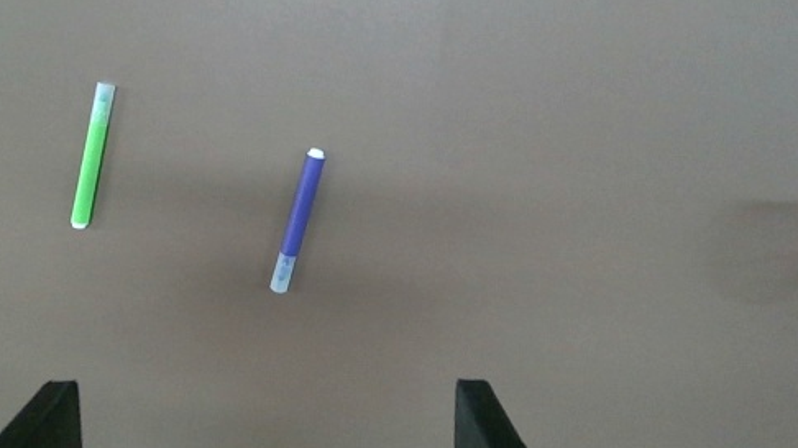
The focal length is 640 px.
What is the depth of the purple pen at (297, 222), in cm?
57.6
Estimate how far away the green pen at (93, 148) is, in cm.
57.1
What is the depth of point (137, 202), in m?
0.57
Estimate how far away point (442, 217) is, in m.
0.56
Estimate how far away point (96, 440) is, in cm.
60.8
